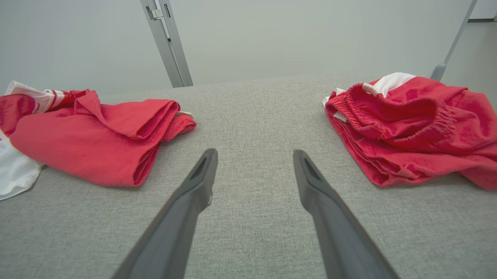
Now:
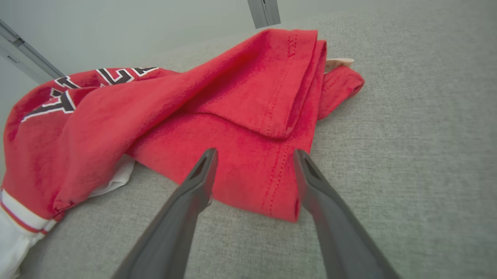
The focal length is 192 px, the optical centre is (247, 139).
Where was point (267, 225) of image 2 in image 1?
[124, 196]
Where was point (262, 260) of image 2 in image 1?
[116, 213]
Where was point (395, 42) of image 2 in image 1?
[226, 103]
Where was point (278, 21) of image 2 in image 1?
[192, 84]
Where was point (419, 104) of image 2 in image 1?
[221, 133]
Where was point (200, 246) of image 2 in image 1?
[79, 214]
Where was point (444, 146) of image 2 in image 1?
[222, 150]
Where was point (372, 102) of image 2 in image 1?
[200, 133]
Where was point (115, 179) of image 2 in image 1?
[20, 187]
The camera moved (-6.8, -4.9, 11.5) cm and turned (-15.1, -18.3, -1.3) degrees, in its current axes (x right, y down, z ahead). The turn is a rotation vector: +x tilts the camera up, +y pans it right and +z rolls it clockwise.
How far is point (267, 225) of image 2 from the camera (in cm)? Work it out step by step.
In image 1: (124, 196)
Lens distortion: small
Corrected for the turn = (124, 196) rotated by (15.1, 18.3, 1.3) degrees = (200, 138)
Disparity in y = 138 - 225 = -87 px
Pixels from centre = 138 - 139 = -1 px
Depth = (focal length * move down - pixels from centre * move ahead) / disparity = (192 * (-4.9) - (-1) * 11.5) / (-87) = (-940.8 - (-11.5)) / (-87) = -929.3 / (-87) = 10.7 cm
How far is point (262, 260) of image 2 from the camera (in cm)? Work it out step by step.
In image 1: (116, 213)
Lens distortion: small
Corrected for the turn = (116, 213) rotated by (15.1, 18.3, 1.3) degrees = (196, 151)
Disparity in y = 151 - 260 = -109 px
Pixels from centre = 151 - 139 = 12 px
Depth = (focal length * move down - pixels from centre * move ahead) / disparity = (192 * (-4.9) - 12 * 11.5) / (-109) = (-940.8 - 138) / (-109) = -1078.8 / (-109) = 9.9 cm
